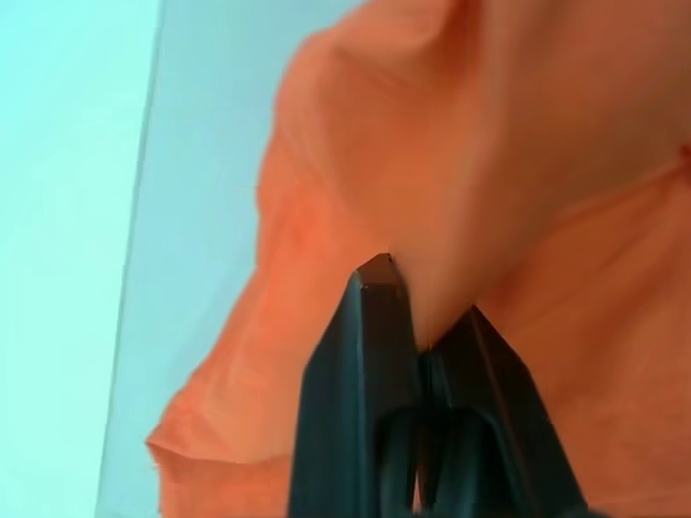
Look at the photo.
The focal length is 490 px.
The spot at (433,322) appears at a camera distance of 71 mm.
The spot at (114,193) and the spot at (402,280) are 280 mm apart.
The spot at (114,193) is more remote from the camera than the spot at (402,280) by 230 mm.
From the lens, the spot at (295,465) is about 61 mm away.
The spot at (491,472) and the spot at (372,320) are 25 mm apart.
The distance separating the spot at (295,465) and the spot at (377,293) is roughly 26 mm.
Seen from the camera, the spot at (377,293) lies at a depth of 72 mm.
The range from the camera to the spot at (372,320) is 69 mm.
